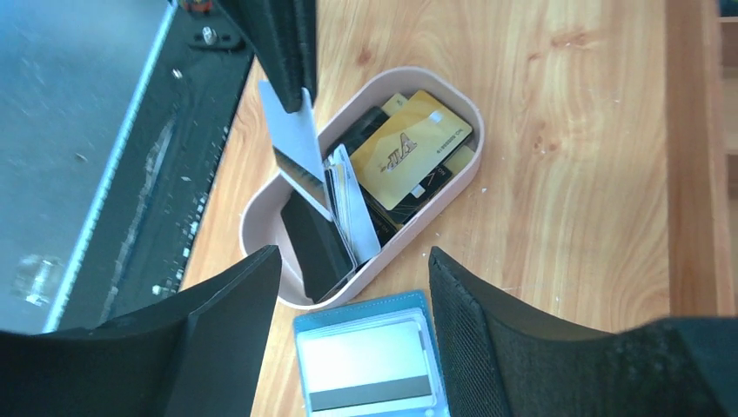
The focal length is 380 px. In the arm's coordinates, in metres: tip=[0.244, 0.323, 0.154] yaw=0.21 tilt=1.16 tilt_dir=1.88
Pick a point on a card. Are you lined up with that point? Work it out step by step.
Card: pixel (424, 132)
Spot straight below the gripper: (398, 283)
Offset right in the image ≈ 0.025 m
Offset up in the image ≈ 0.108 m
Image right, in the arm's axes = (cos(yaw), sin(yaw)) = (cos(0.21), sin(0.21)) = (0.978, 0.208)
Image up, in the arm's axes = (-sin(yaw), cos(yaw)) = (-0.208, 0.978)
Move = offset right * image right + offset up * image up = 0.025 * (0.978, 0.208) + 0.108 * (-0.208, 0.978) = (0.002, 0.111) m
New position = tip + move = (0.244, 0.323) + (0.002, 0.111) = (0.246, 0.434) m
Length of the move = sqrt(0.002^2 + 0.111^2) = 0.111 m
Lined up (within 0.02 m)? 0.111 >= 0.02, so no
